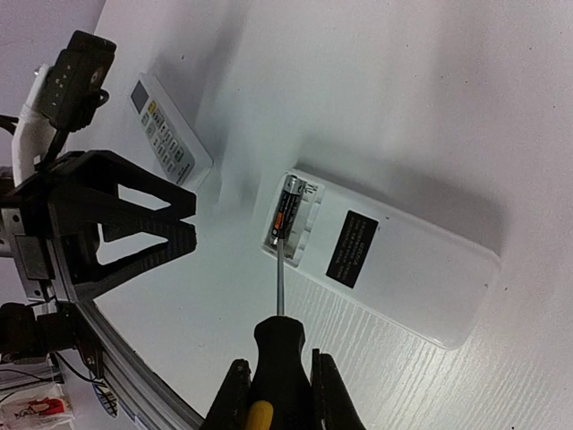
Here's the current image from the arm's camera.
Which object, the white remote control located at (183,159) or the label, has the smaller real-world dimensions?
label
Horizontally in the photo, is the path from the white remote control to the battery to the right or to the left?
right
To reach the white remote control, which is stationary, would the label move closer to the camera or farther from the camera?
farther
